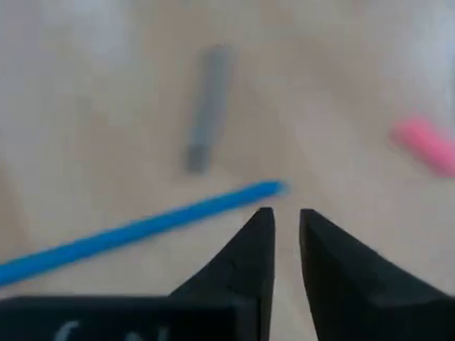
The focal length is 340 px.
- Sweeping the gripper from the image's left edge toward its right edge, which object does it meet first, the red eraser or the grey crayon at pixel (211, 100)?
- The grey crayon
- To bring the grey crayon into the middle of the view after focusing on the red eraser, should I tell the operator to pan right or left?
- Left
